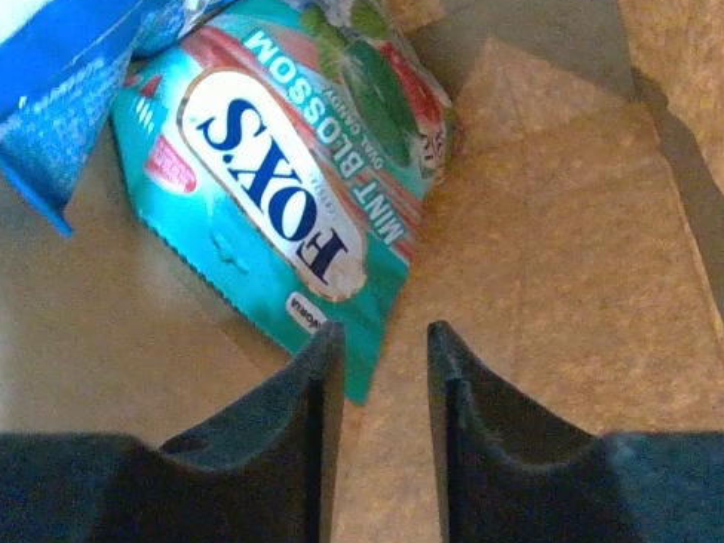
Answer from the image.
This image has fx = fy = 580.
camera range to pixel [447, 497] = 0.100 meters
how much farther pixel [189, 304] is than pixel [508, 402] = 0.111 meters
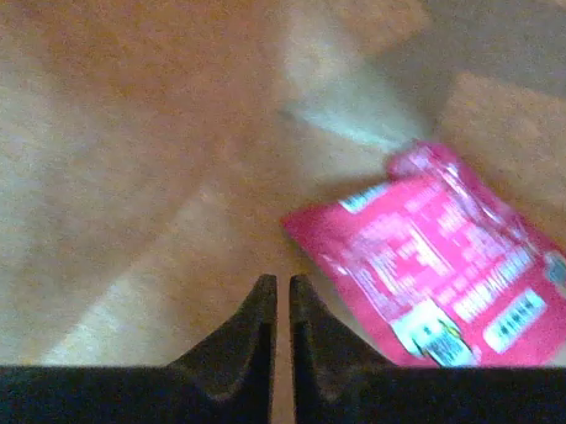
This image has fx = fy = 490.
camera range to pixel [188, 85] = 0.235 meters
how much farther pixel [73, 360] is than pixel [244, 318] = 0.085 meters
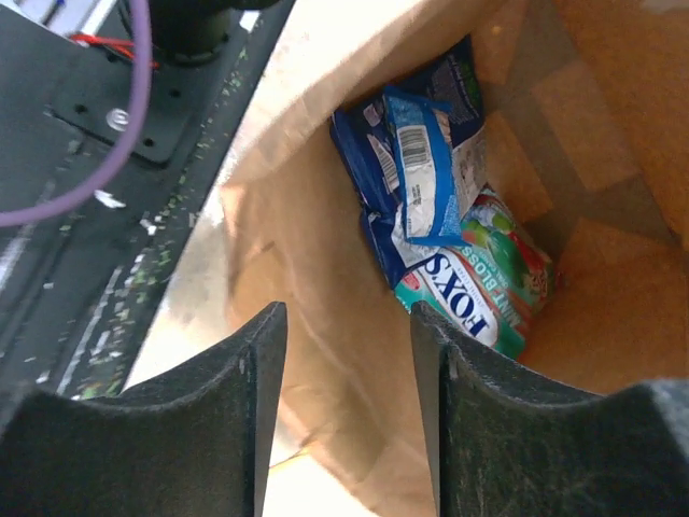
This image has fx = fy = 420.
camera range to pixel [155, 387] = 0.075 meters
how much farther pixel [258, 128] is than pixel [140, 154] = 0.049 meters
